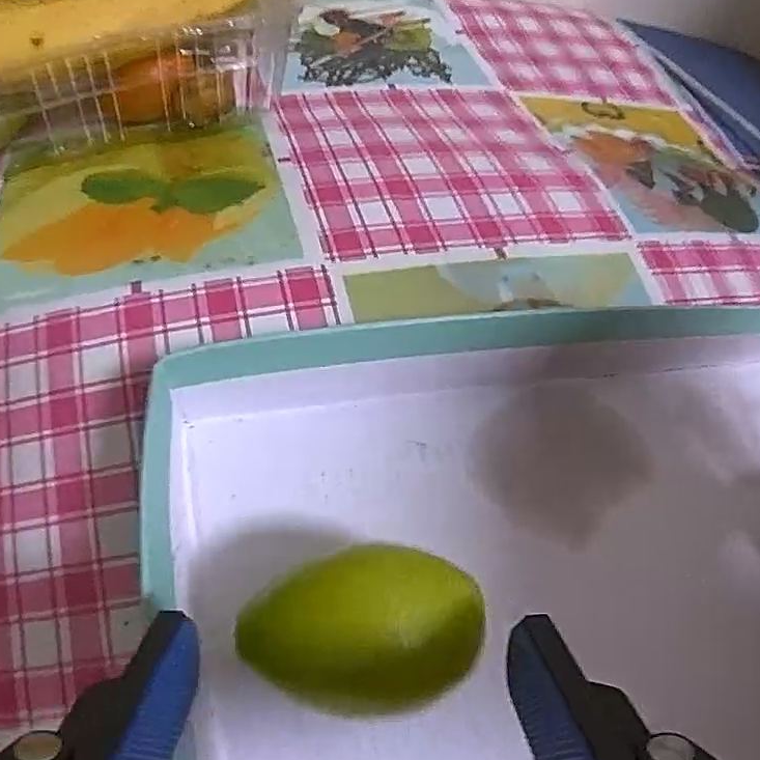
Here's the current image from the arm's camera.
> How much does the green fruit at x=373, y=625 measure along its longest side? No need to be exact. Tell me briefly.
I make the green fruit at x=373, y=625 about 5 centimeters.
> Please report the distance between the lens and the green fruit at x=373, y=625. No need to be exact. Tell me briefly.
Roughly 12 centimeters from the viewpoint.
